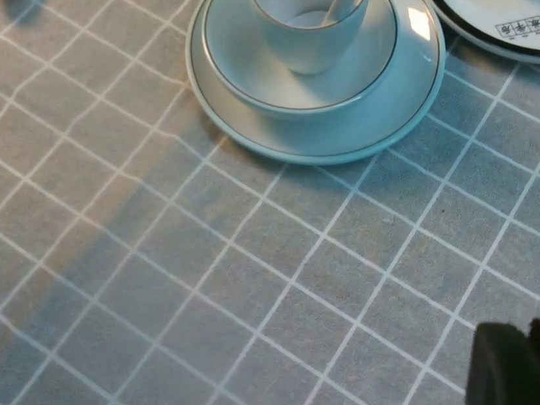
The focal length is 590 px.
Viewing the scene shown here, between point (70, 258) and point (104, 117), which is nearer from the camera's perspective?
point (70, 258)

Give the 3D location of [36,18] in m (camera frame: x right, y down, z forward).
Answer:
(-0.173, -0.136, 0.455)

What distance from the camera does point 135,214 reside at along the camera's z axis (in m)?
0.392

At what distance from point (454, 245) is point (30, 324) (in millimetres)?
267

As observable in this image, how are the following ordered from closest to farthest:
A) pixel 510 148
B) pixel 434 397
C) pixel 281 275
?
pixel 434 397 < pixel 281 275 < pixel 510 148

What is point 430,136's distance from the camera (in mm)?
405

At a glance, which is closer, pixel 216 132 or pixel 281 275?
pixel 281 275

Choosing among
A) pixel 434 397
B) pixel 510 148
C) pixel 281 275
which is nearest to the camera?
pixel 434 397

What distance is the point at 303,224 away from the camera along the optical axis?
0.385m

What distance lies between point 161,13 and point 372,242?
235 millimetres

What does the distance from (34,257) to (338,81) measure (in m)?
0.221

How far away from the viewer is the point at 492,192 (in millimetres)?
388

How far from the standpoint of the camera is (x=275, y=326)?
0.360m

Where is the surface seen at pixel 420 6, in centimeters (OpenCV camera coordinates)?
(10.9, -14.3, 42.8)

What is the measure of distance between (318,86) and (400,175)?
0.269 ft

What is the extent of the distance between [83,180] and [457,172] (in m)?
0.251

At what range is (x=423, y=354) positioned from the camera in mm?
350

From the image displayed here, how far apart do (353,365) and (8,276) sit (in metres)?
0.220

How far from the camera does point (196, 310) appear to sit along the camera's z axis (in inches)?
14.42

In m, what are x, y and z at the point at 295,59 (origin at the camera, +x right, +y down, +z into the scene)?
(0.015, -0.088, 0.364)

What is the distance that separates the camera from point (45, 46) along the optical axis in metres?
0.445

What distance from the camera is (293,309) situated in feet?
1.193
